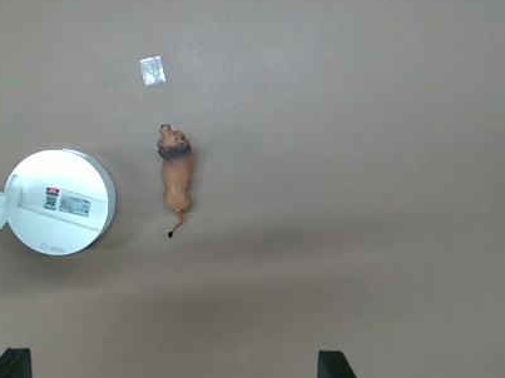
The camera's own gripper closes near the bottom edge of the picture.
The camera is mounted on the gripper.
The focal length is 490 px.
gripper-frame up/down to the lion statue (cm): up by 3.3
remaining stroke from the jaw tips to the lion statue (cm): 34.5
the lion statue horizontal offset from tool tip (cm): left by 2.2
